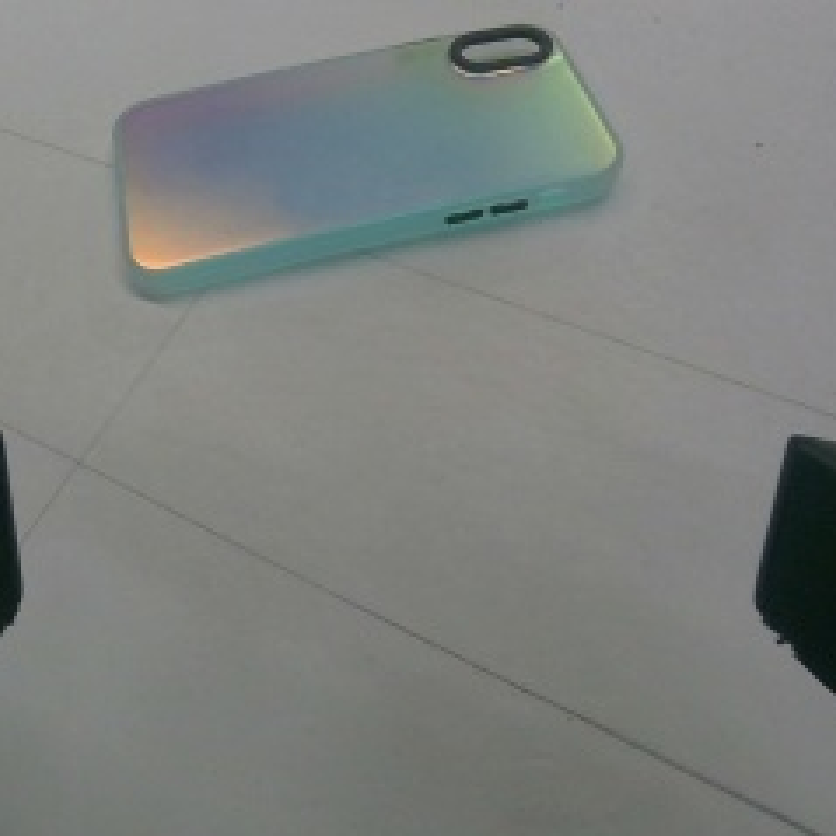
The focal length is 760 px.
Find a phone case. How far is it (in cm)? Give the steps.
Position in the image: (302, 166)
Edges: (125, 204), (593, 102)
Apparent span = sqrt((593 - 125)^2 + (204 - 102)^2) = 479 px
Actual span ≈ 14.6 cm
Distance from the camera = focal length * actual span / apparent span = 760 * 14.6 / 479 = 23.2 cm
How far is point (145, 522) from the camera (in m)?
0.191
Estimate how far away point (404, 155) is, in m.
0.232
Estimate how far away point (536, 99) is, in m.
0.234
